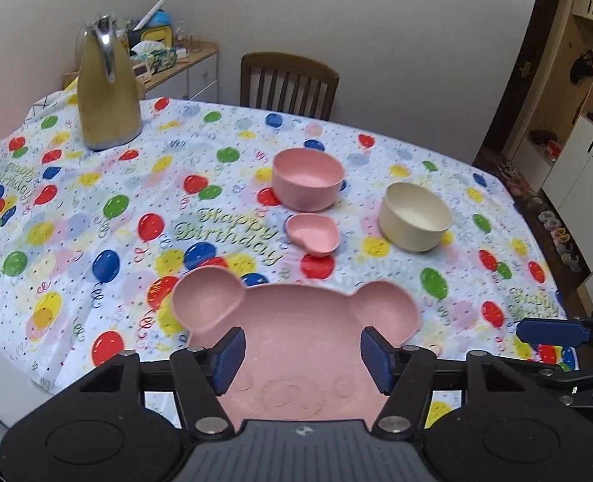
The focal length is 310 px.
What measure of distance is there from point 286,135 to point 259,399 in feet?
1.739

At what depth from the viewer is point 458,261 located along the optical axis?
1.448 ft

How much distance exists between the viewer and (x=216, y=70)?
1.216 m

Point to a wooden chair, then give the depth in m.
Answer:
(288, 86), 1.247 m

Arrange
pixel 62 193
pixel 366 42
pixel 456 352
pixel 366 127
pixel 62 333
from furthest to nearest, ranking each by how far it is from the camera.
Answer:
pixel 366 127 → pixel 366 42 → pixel 62 193 → pixel 456 352 → pixel 62 333

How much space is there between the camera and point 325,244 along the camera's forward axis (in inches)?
16.71

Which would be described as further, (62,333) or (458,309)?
(458,309)

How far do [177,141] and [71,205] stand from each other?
0.818 feet

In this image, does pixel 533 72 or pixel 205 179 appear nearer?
pixel 205 179

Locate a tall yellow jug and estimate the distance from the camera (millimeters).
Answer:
[107, 94], 475 millimeters

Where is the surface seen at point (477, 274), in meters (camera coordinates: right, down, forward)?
(0.282, 0.049, 0.425)

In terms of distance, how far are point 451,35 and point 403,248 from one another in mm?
1116

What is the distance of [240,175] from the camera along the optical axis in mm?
515

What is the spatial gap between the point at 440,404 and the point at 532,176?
2.921 meters

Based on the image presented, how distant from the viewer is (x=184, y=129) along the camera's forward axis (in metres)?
0.610

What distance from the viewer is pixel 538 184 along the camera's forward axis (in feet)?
6.978

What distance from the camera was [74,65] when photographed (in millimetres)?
706

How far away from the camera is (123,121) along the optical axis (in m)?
0.539

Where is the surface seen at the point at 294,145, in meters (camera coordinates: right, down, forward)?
(-0.004, -0.194, 0.615)
